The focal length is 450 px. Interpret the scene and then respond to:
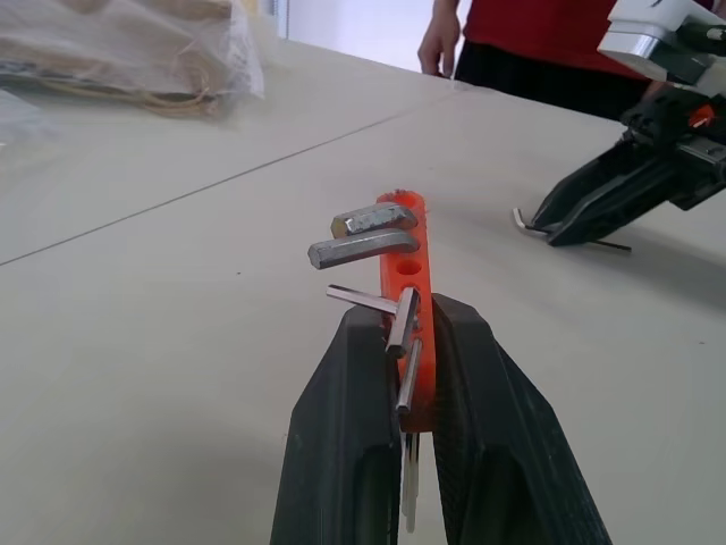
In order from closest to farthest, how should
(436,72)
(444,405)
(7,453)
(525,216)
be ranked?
(444,405) → (7,453) → (525,216) → (436,72)

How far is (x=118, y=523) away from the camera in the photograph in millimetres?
106

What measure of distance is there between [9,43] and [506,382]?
416 mm

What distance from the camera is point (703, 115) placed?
21.6 cm

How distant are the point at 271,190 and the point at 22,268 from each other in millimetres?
131

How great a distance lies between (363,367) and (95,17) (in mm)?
443

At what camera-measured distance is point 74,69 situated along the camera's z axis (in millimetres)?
332

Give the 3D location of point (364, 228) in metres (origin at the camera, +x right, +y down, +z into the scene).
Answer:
(0.000, -0.009, 0.085)

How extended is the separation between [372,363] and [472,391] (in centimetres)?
1.5

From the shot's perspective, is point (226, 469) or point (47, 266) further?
point (47, 266)

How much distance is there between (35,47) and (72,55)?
0.91 inches

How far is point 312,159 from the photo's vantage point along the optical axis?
1.052 feet

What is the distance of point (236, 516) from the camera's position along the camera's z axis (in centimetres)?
11.1

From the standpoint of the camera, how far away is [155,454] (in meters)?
0.122

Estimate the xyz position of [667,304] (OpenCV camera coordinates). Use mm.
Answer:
(152, 15, 223)

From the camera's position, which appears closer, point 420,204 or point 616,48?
point 420,204

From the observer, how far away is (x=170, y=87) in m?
0.348

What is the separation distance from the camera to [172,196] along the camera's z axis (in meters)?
0.244

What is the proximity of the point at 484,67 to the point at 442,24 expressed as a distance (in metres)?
0.133

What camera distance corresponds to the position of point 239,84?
1.191 ft

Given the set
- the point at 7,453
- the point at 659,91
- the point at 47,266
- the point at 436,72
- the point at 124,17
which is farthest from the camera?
the point at 436,72

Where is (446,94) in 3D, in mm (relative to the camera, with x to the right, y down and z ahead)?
(112, -248, 612)
